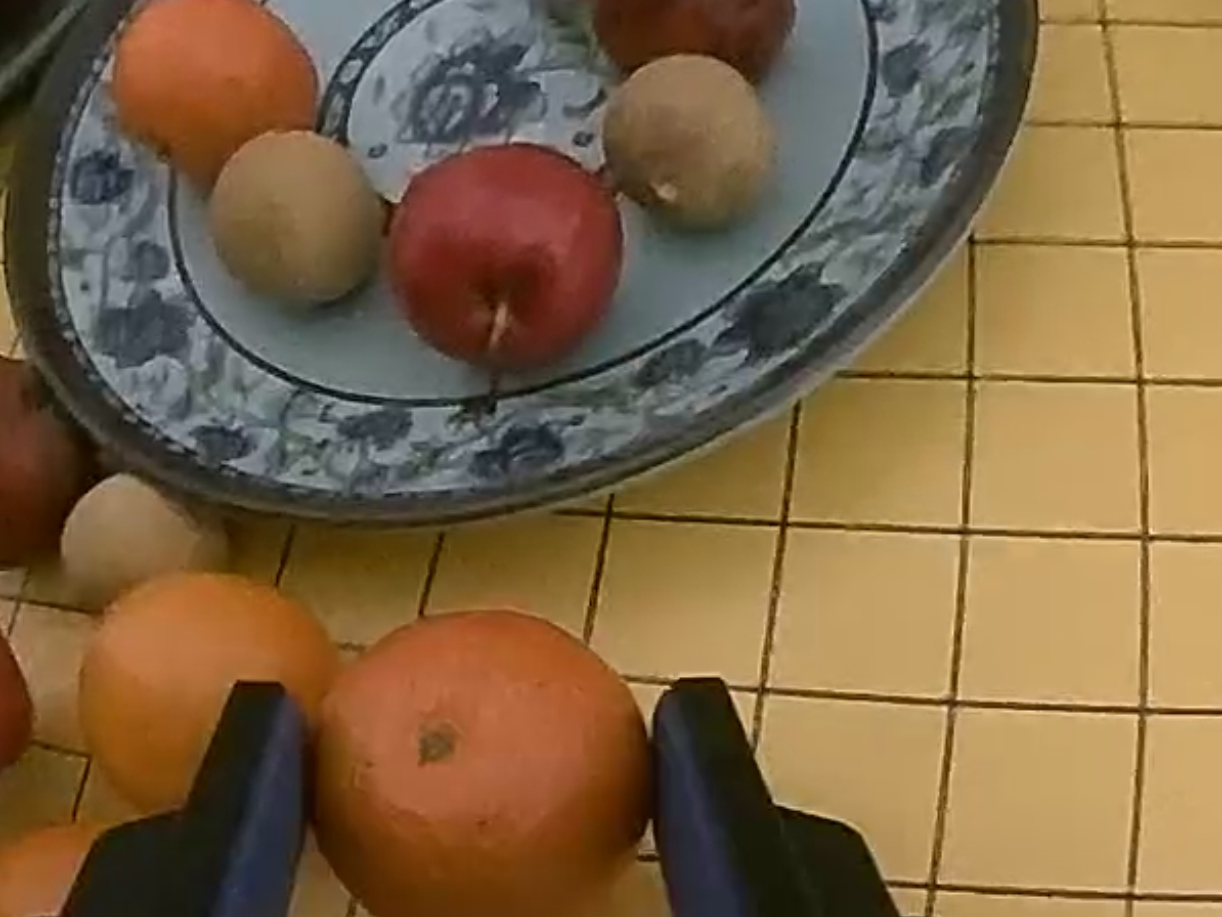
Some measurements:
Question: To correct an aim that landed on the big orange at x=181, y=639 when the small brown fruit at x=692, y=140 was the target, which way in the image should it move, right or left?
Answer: right

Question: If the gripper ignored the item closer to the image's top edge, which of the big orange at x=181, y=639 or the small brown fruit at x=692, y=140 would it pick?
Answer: the big orange

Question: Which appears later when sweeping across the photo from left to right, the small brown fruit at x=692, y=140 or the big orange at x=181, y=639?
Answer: the small brown fruit

